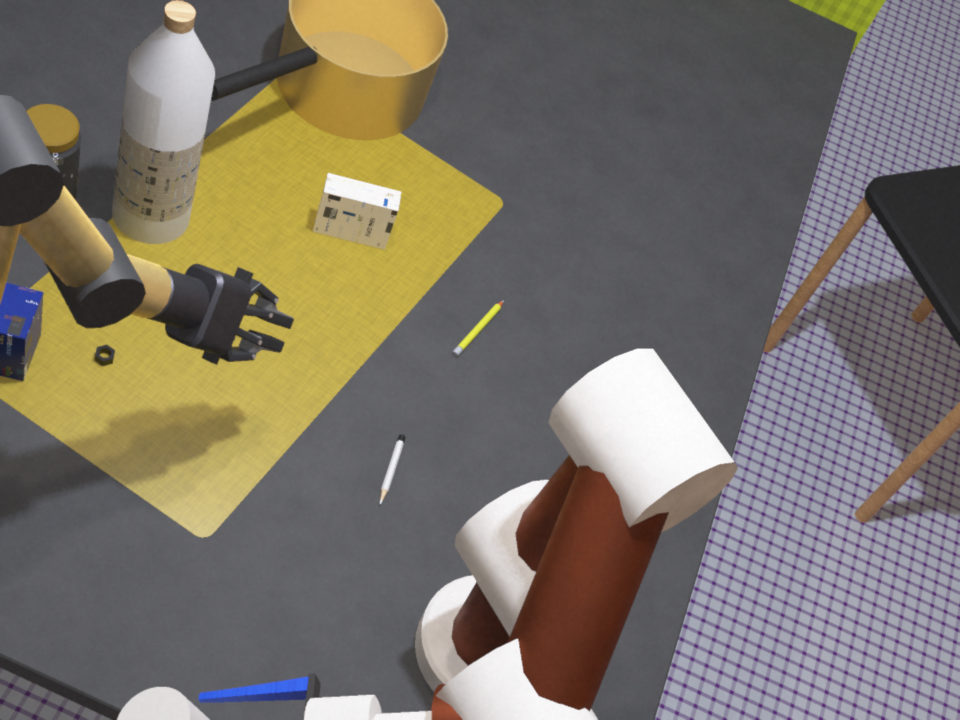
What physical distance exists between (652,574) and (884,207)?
1.088 m

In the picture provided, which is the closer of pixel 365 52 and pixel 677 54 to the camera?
pixel 365 52

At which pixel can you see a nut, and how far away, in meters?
[107,351], 1.570 meters

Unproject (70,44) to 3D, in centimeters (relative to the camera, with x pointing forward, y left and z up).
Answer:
(181.6, 50.5, 38.9)

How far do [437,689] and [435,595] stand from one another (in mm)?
287

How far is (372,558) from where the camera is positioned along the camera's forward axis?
1518mm

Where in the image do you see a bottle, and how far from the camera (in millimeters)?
(162,130), 1527 millimeters

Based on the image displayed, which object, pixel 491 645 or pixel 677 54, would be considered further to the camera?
pixel 677 54

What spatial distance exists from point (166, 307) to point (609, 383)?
40.2 centimetres

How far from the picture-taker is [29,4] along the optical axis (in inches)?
72.31

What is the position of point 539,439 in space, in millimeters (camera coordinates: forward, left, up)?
(1663, -67, -90)

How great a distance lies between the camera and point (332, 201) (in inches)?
67.03

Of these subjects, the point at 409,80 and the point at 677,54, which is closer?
the point at 409,80

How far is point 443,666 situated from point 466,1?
102.2cm

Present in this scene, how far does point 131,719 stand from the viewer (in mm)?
1201

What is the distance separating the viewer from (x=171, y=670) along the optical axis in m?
1.391

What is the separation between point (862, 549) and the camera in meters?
2.606

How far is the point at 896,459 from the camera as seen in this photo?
108.26 inches

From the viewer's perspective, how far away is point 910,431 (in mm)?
2800
